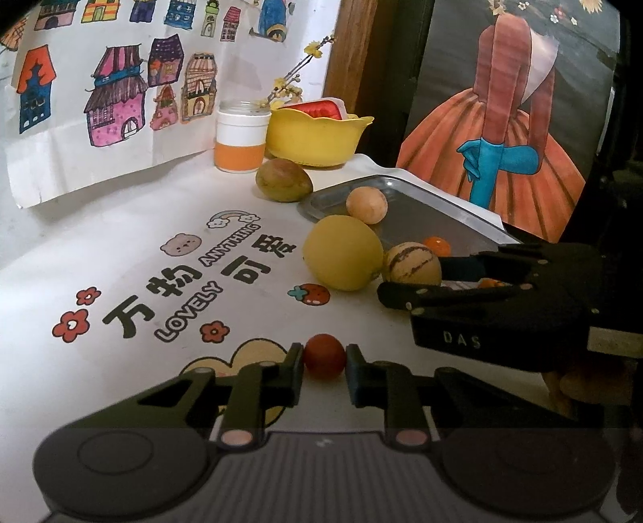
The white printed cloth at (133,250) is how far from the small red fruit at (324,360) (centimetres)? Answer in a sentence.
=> The distance is about 20.1 cm.
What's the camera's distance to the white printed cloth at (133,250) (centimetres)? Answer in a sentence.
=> It's 22.8 cm away.
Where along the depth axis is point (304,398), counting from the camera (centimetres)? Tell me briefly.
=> Depth: 15.4 cm.
